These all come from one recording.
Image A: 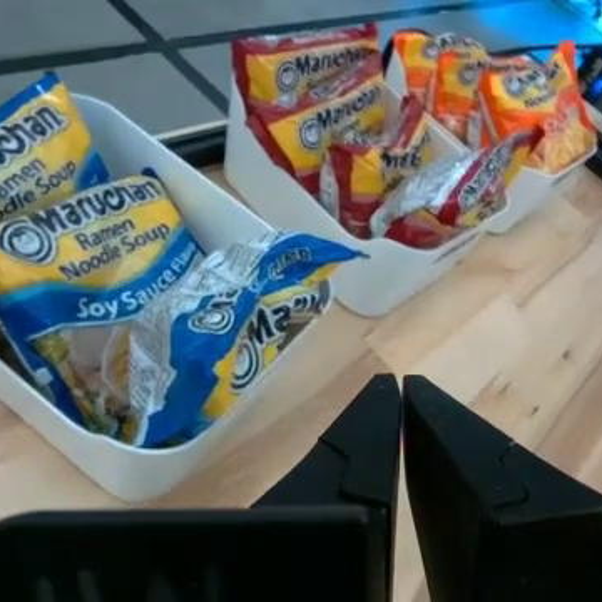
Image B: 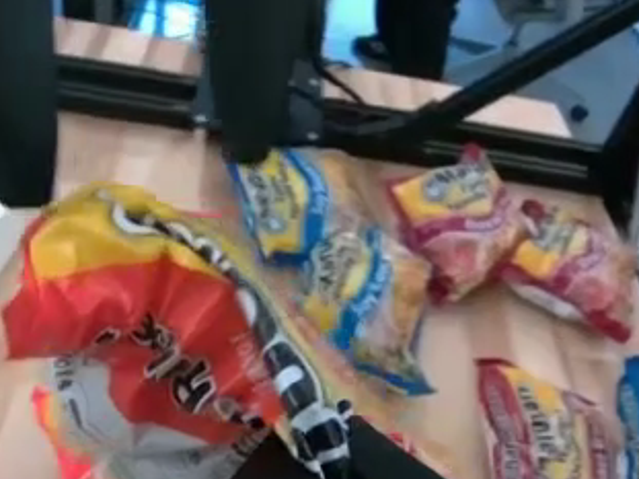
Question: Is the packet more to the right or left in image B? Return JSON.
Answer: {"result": "right"}

